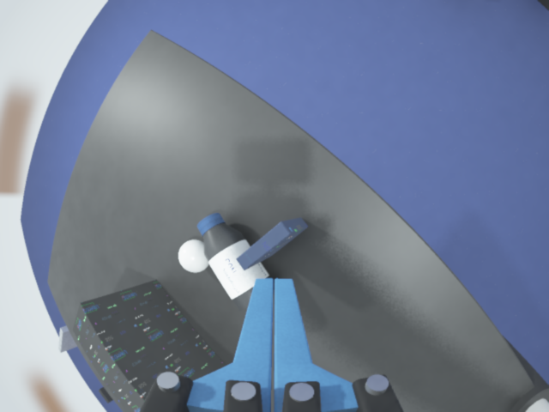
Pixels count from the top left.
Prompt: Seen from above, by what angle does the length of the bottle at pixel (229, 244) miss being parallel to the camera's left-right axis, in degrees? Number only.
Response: 54

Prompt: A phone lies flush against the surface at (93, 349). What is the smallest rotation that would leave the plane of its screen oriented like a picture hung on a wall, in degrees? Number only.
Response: 90

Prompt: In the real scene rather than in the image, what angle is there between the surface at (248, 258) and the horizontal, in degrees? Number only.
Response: 1

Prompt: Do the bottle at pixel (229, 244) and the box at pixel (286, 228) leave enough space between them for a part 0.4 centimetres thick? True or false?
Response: True

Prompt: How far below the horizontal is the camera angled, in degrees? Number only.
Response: 71

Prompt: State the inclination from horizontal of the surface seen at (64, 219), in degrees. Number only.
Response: 0

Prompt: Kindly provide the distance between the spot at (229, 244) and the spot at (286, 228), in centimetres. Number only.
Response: 7.7

